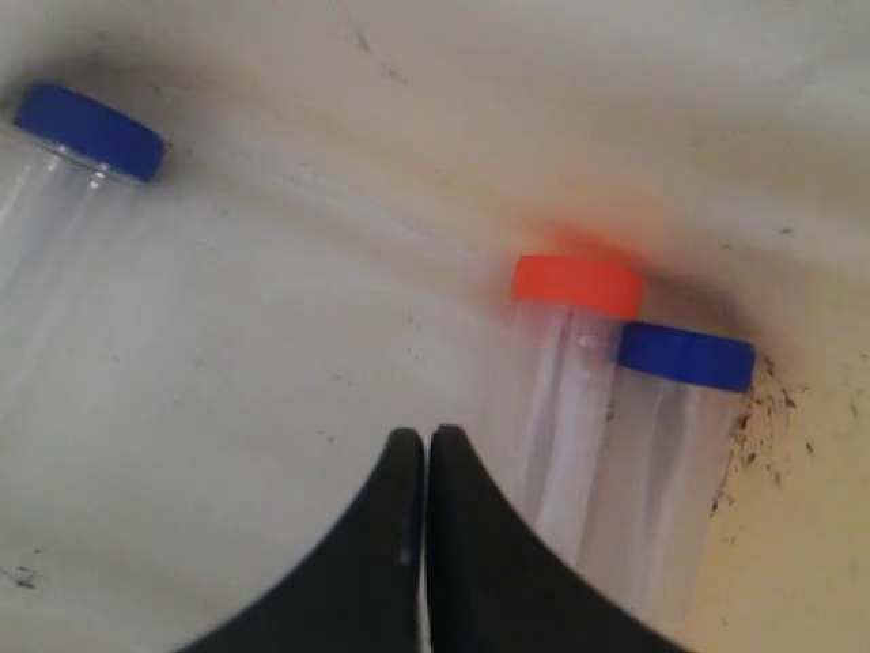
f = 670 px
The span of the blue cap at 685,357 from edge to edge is 0.5 in.
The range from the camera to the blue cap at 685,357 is 6.9 in.
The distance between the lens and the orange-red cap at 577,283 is 7.0 in.
